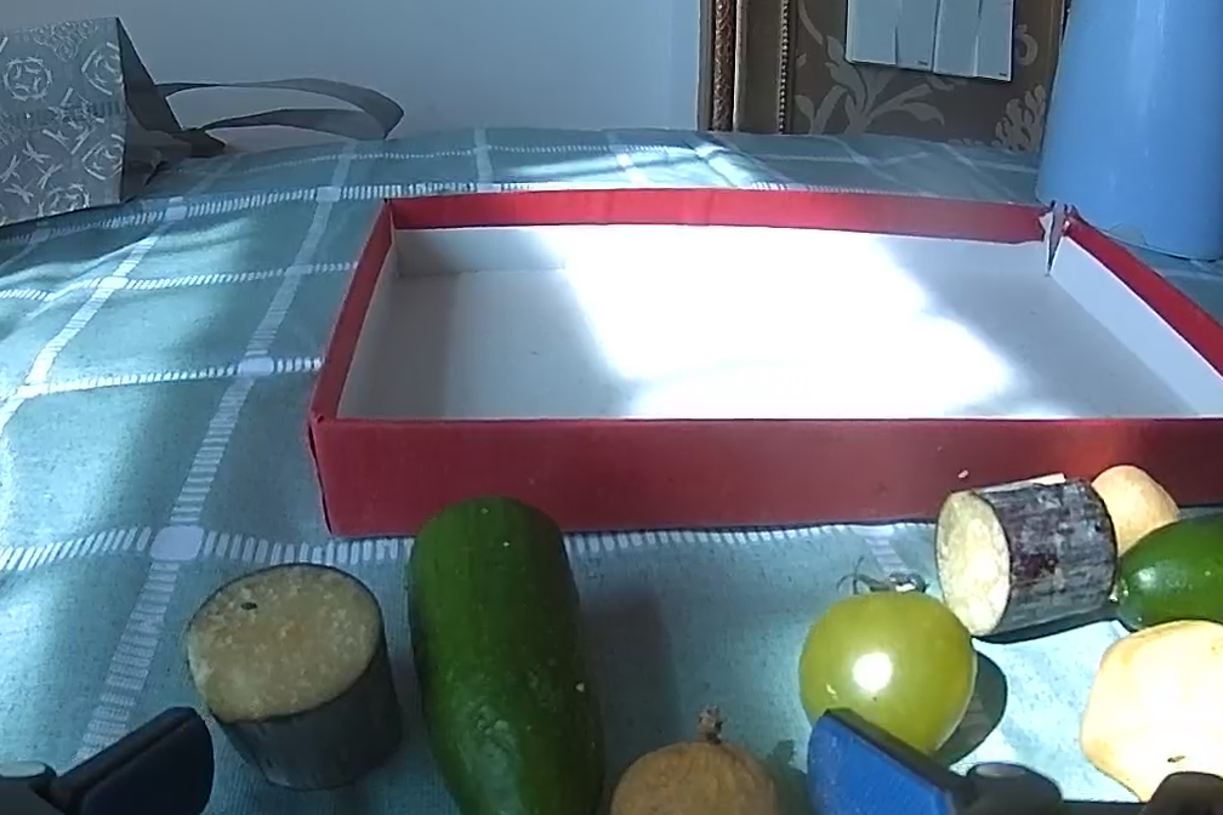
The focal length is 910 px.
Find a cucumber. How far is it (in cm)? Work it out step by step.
Position in the image: (489, 582)
Edge pixels: (421, 697), (586, 667)
Size in the image = sqrt((586 - 421)^2 + (697 - 667)^2) = 168 px
Real size ≈ 2.9 cm
Depth = focal length * real size / size in the image = 910 * 2.9 / 168 = 15.7 cm
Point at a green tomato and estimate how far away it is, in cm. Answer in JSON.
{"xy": [893, 659], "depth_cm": 15.1}
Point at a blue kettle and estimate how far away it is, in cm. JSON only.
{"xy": [1149, 117], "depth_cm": 42.7}
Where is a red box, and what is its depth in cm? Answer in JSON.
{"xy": [603, 358], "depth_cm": 29.9}
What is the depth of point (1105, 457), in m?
0.21
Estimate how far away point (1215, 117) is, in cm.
40.8
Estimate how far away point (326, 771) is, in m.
0.15
